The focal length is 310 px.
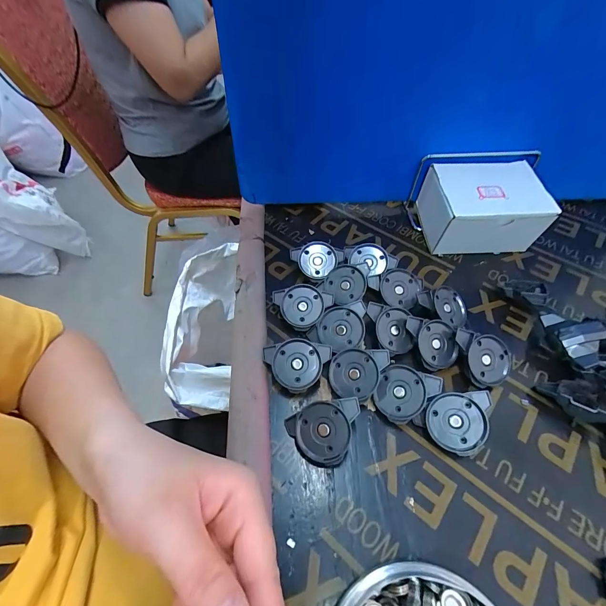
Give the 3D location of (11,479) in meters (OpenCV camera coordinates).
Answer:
(-0.190, 0.115, 0.202)

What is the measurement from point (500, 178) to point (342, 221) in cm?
18.5

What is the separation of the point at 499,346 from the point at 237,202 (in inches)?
32.94

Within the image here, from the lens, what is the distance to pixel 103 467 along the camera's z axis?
16.3 cm

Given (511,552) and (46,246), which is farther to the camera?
(46,246)

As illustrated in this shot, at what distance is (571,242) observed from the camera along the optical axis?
0.385 metres

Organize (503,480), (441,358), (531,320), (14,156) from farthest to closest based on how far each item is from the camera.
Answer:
(14,156), (531,320), (441,358), (503,480)

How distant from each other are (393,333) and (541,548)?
17.8 cm

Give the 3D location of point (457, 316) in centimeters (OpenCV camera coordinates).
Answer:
(15.2, 1.3, 30.6)

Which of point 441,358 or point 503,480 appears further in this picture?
point 441,358

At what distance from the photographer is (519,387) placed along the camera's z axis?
0.276m

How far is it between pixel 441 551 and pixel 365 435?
3.34 inches

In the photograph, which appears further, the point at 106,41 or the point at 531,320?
the point at 106,41

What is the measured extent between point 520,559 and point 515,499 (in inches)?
1.41

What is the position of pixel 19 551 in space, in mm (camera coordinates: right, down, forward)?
(-187, 164, 206)

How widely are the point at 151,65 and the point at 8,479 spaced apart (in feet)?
2.822

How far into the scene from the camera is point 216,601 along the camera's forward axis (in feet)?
0.401

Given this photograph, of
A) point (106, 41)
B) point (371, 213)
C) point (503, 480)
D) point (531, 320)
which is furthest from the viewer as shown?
point (106, 41)

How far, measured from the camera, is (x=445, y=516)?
0.720 ft

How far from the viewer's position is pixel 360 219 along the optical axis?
0.413 meters

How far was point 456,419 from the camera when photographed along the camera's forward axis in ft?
0.791

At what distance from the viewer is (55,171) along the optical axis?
177.7cm

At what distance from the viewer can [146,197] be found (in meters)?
1.048
